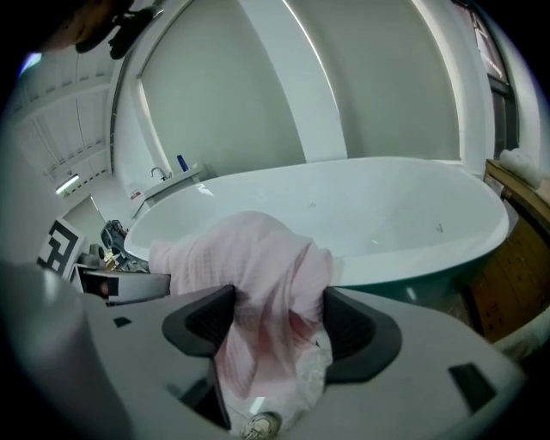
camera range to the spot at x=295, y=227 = 720 millimetres
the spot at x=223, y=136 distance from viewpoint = 826 millimetres
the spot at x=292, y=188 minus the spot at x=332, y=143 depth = 143 millimetres
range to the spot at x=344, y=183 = 558 millimetres
